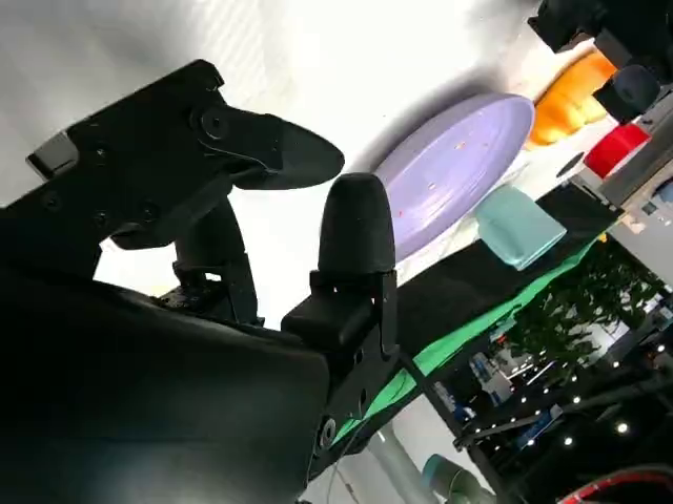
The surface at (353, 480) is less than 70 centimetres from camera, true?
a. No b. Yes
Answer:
a
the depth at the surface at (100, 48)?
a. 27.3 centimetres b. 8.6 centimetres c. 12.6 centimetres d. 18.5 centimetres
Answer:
c
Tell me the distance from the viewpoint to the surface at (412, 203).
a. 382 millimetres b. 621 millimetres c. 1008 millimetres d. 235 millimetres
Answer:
a
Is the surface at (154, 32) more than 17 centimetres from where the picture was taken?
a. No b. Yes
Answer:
a
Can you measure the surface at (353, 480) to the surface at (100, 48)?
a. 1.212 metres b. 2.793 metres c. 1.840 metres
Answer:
c
